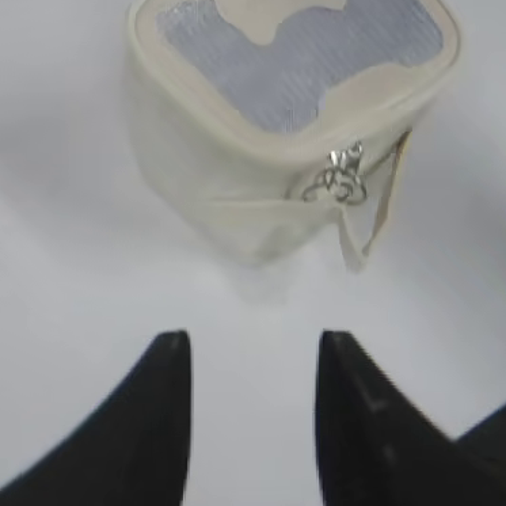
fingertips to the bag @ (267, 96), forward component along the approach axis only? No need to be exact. 0.25m
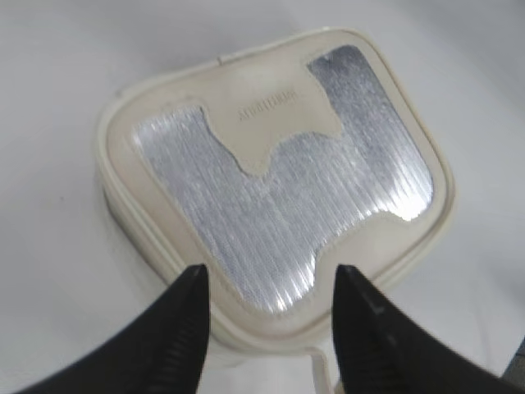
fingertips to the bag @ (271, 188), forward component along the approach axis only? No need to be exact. 0.09m
